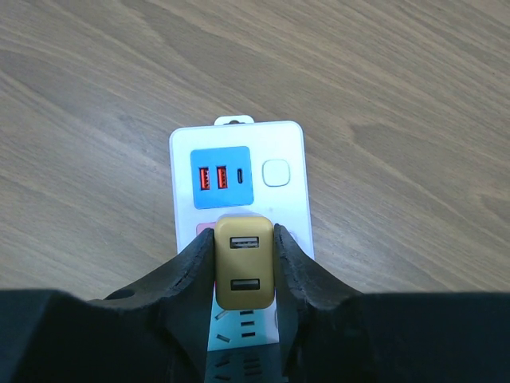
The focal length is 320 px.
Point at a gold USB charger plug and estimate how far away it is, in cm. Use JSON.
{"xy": [244, 263], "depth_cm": 14.3}
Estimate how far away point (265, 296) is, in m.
0.144
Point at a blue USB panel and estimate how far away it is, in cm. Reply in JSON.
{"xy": [223, 177], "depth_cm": 17.7}
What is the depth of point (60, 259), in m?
0.199
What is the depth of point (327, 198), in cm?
21.2
